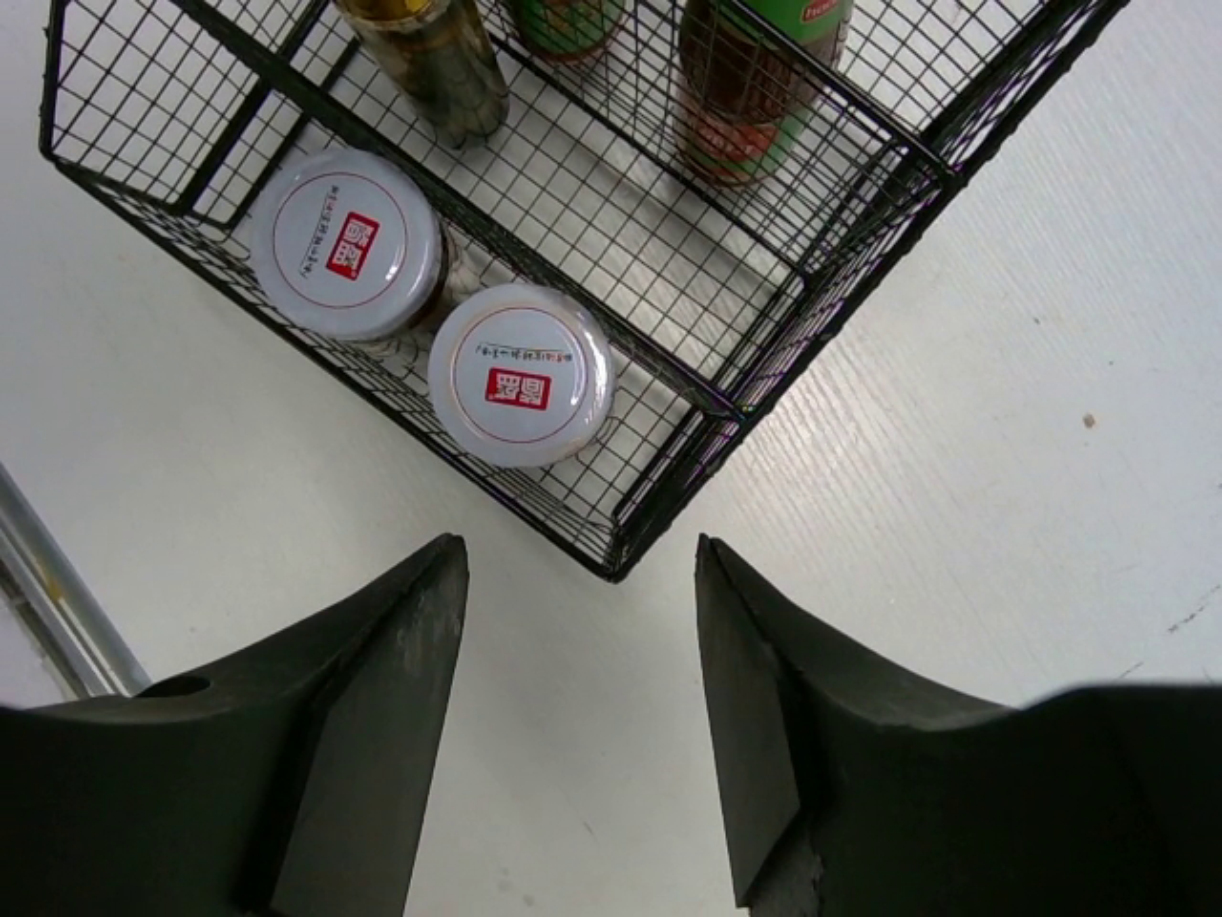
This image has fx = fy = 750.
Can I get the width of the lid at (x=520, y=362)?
The lid at (x=520, y=362): about 0.061 m.
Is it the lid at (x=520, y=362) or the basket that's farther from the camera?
The basket.
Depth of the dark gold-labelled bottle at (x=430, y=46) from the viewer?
Depth: 0.249 m.
